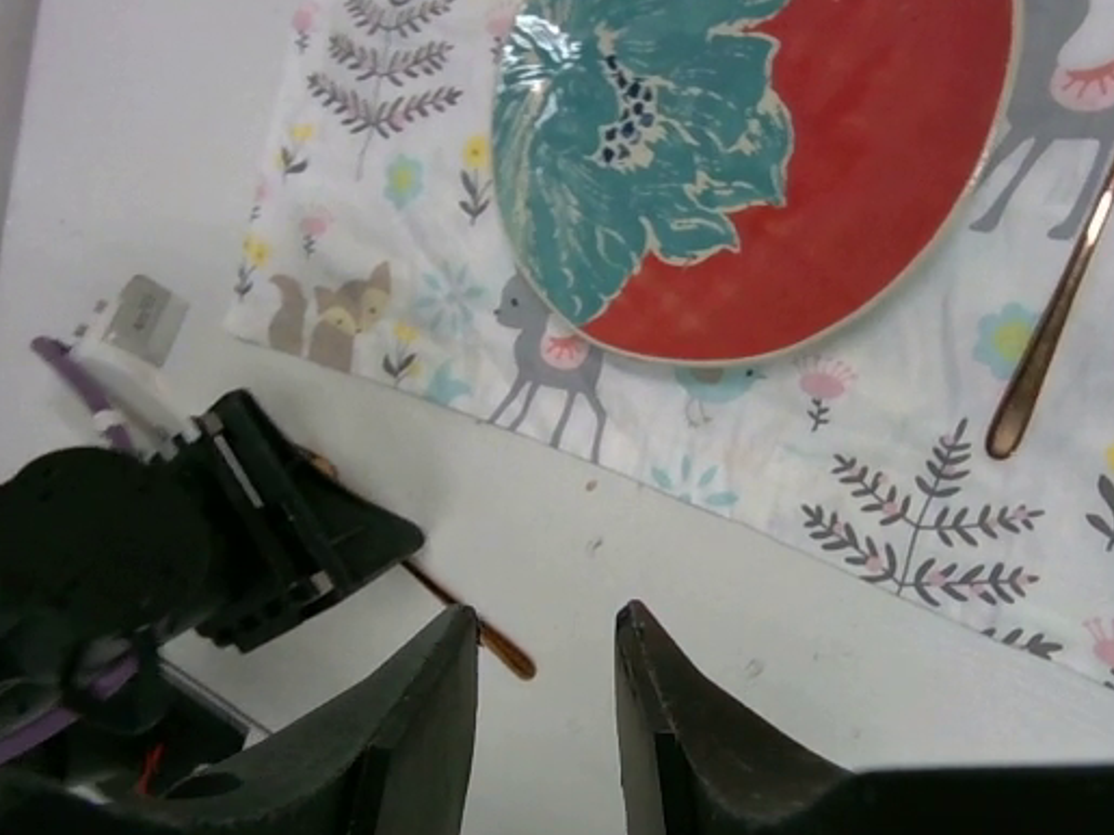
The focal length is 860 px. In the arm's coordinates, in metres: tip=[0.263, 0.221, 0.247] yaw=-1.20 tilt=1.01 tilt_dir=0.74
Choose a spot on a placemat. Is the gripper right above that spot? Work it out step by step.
Placemat: at (1102, 552)
Spot straight below the gripper: (841, 570)
Offset right in the picture ≈ 0.089 m
Offset up in the picture ≈ 0.006 m
Picture right, in the arm's axes = (cos(yaw), sin(yaw)) = (cos(-1.20), sin(-1.20)) = (0.362, -0.932)
Picture up, in the arm's axes = (-sin(yaw), cos(yaw)) = (0.932, 0.362)
Move = offset right × picture right + offset up × picture up = 0.089 × (0.362, -0.932) + 0.006 × (0.932, 0.362) = (0.038, -0.081) m
Target = tip + move = (0.263, 0.221) + (0.038, -0.081) = (0.301, 0.140) m
Distance to move = √(0.038² + (-0.081)²) = 0.089 m
Lined up (within 0.02 m)? 0.089 ≥ 0.02, so no
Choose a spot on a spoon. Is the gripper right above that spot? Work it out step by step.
Spoon: at (1019, 390)
Spot straight below the gripper: (841, 570)
Offset right in the picture ≈ 0.066 m
Offset up in the picture ≈ 0.065 m
Picture right, in the arm's axes = (cos(yaw), sin(yaw)) = (cos(-1.20), sin(-1.20)) = (0.362, -0.932)
Picture up, in the arm's axes = (-sin(yaw), cos(yaw)) = (0.932, 0.362)
Move = offset right × picture right + offset up × picture up = 0.066 × (0.362, -0.932) + 0.065 × (0.932, 0.362) = (0.084, -0.038) m
Target = tip + move = (0.263, 0.221) + (0.084, -0.038) = (0.347, 0.183) m
Distance to move = √(0.084² + (-0.038)²) = 0.092 m
Lined up (within 0.02 m)? 0.092 ≥ 0.02, so no
